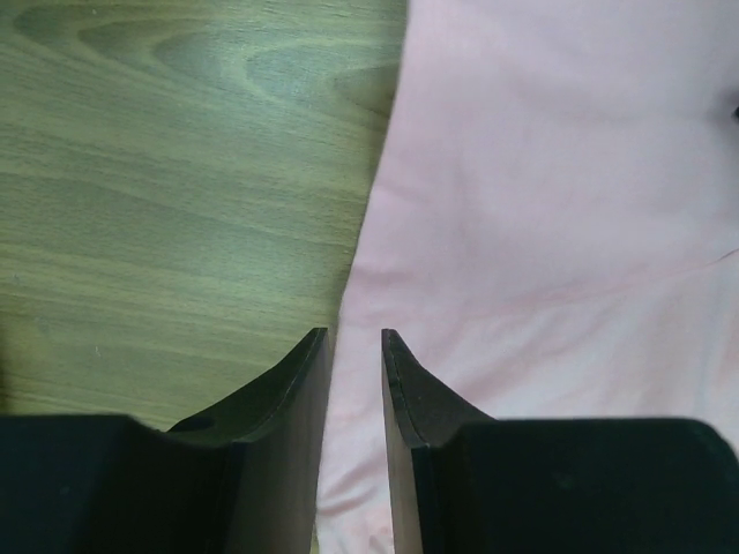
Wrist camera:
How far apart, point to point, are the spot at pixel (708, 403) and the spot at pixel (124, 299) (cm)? 28.7cm
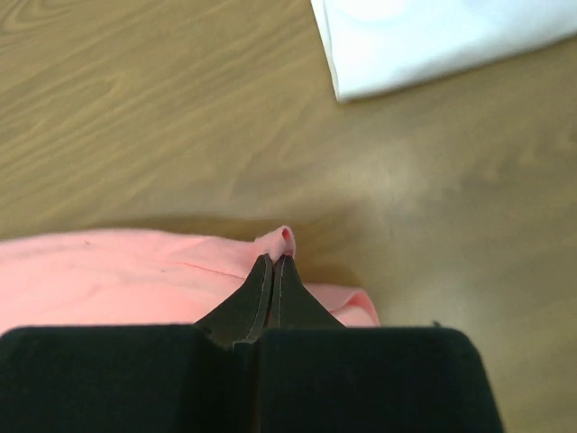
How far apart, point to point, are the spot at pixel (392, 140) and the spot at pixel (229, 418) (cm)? 19.9cm
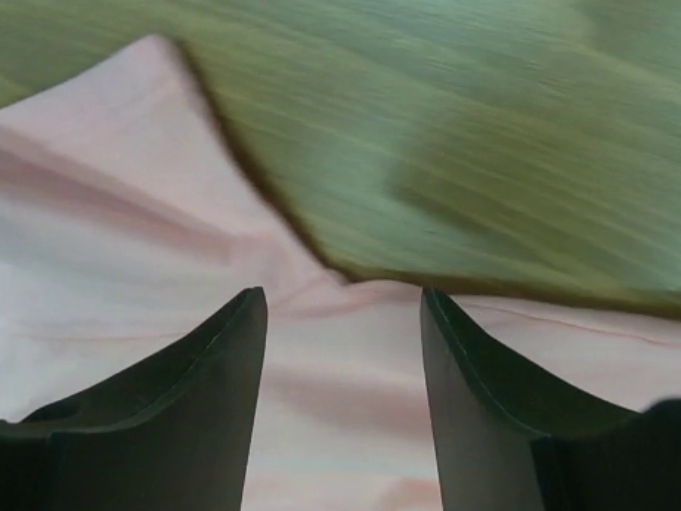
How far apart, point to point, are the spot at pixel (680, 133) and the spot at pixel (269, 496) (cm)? 21.0cm
